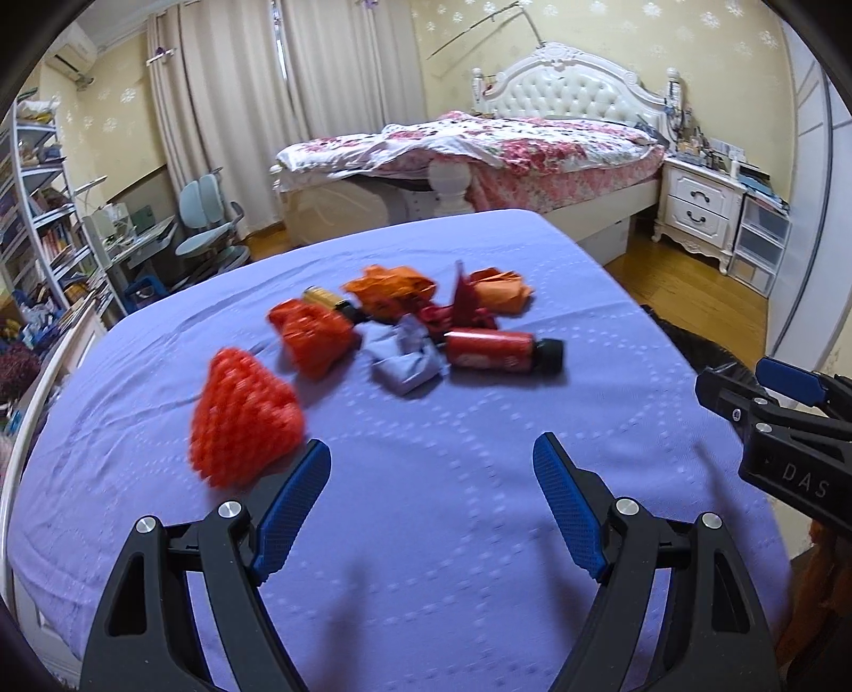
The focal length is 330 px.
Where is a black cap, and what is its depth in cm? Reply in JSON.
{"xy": [548, 359], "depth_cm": 17.6}
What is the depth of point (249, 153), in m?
1.988
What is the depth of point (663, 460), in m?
0.127
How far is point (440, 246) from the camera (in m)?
0.336
